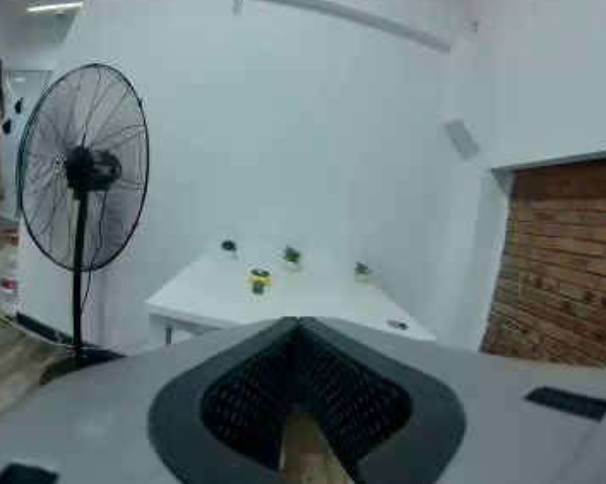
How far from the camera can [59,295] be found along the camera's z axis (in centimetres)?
106.1

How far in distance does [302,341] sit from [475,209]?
1.350 meters

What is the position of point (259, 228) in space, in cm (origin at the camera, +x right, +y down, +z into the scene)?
(-19.5, -5.9, 114.8)

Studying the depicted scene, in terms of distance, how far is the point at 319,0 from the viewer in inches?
37.52

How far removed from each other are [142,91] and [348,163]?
1.059 metres

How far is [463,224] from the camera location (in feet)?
3.961

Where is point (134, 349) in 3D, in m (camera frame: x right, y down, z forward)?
(-0.840, 0.579, 1.159)

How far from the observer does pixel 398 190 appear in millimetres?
1210

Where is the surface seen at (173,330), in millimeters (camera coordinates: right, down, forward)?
(-336, 245, 639)

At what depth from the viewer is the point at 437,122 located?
118.7 cm

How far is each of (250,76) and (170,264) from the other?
96.3 centimetres

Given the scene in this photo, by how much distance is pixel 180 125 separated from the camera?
102.8 cm

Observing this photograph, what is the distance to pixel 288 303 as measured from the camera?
2.626 ft

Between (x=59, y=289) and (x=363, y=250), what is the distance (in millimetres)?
1583

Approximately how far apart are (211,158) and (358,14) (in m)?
1.065

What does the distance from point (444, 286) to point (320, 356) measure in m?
1.401

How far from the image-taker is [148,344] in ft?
3.811

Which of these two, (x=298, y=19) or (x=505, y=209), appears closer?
(x=298, y=19)

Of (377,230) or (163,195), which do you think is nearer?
(163,195)

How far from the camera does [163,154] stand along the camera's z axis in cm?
103.9
